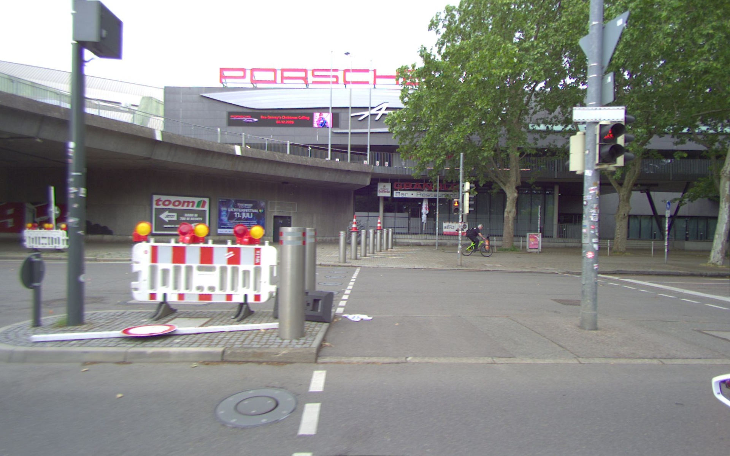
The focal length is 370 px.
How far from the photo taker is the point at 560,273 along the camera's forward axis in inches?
501

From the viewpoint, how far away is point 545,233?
30258mm

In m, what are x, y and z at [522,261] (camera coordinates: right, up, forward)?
(7.23, -1.38, 17.42)

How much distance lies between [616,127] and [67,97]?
23.6 feet

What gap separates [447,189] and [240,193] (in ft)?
55.5

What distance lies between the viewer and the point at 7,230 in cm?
2578

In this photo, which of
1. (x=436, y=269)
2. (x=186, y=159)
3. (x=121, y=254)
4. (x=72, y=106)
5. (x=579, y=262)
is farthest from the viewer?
(x=186, y=159)

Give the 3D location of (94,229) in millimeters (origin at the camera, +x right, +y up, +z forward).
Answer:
(-18649, 59, 25568)

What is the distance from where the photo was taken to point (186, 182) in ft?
88.9

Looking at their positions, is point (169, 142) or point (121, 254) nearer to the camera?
point (121, 254)

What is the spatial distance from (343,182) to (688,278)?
23.7 m

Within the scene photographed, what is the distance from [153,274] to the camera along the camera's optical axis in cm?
997

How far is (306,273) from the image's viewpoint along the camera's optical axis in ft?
15.6

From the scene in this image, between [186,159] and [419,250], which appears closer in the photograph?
[419,250]

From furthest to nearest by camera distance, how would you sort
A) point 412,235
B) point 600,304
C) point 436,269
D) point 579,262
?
point 412,235
point 436,269
point 600,304
point 579,262

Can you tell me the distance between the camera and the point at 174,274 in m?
10.2

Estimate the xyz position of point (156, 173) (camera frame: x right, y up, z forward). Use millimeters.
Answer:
(-14650, 3822, 25957)

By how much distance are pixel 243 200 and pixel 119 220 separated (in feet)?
27.0

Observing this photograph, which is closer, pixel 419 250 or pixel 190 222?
pixel 419 250

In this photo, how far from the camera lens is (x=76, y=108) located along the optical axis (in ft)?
15.9

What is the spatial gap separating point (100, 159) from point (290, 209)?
1331cm

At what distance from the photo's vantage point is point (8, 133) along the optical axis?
17.7m

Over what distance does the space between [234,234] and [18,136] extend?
44.1 ft
